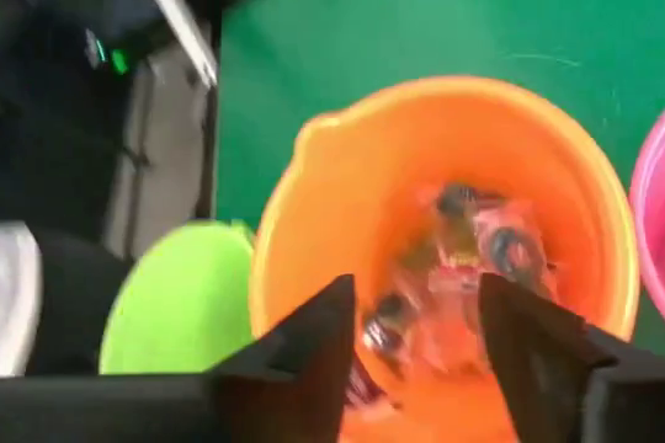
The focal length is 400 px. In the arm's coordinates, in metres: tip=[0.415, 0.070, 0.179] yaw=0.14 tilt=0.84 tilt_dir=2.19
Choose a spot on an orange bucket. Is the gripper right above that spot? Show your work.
Orange bucket: pixel (453, 246)
Going straight down, the gripper lands at: (529, 338)
Offset right in the picture: about -0.025 m
Offset up in the picture: about 0.046 m
Picture right, in the arm's axes = (cos(yaw), sin(yaw)) = (cos(0.14), sin(0.14)) = (0.990, 0.140)
Picture up, in the arm's axes = (-sin(yaw), cos(yaw)) = (-0.140, 0.990)
Move = offset right * picture right + offset up * picture up = -0.025 * (0.990, 0.140) + 0.046 * (-0.140, 0.990) = (-0.031, 0.042) m
New position = tip + move = (0.415, 0.070) + (-0.031, 0.042) = (0.384, 0.112) m
Length of the move = sqrt((-0.031)^2 + 0.042^2) = 0.052 m
Lined up (within 0.02 m)? 0.052 >= 0.02, so no
